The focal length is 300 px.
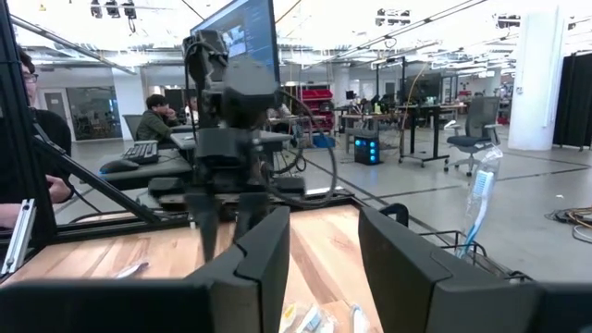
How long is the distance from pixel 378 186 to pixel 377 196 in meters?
0.430

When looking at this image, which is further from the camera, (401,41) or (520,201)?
(401,41)

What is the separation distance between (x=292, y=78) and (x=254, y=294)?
576.9 cm

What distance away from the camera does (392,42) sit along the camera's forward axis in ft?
18.353

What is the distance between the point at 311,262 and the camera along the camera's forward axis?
1.771 ft

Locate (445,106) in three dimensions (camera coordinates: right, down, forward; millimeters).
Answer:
(2443, -989, 4916)

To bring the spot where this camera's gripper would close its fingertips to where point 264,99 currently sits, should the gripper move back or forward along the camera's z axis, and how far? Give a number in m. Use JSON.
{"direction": "forward", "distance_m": 0.239}

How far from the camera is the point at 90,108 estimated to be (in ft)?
16.448

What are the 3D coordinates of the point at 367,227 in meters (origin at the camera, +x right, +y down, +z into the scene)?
(0.022, 0.018, 0.092)

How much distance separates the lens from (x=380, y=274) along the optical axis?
0.084m

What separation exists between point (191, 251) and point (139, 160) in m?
0.709

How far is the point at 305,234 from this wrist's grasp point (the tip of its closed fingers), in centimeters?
56.0

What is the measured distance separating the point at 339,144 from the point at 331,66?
153.6 cm

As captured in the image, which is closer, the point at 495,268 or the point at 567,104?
the point at 495,268

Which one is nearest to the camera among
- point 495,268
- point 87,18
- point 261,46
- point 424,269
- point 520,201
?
point 424,269

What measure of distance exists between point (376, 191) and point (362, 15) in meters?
3.503

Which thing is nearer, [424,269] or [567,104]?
[424,269]

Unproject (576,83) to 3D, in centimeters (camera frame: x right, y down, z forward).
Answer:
(455.5, -135.5, 486.0)

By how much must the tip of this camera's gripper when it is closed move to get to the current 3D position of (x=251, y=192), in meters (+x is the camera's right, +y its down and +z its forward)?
(-0.063, 0.012, 0.243)

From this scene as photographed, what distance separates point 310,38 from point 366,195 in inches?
129.63

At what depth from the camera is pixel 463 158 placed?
4.668 metres

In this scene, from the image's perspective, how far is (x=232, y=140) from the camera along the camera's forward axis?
0.324 m

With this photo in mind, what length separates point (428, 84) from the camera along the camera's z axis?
4.913 metres

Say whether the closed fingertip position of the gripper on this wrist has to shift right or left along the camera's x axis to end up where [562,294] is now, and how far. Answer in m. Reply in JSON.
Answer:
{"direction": "right", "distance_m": 0.020}

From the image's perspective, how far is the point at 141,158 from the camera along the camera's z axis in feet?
3.802

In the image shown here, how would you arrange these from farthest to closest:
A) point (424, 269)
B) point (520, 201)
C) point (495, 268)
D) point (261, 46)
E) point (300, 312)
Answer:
point (520, 201) → point (261, 46) → point (300, 312) → point (495, 268) → point (424, 269)

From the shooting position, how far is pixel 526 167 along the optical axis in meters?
4.296
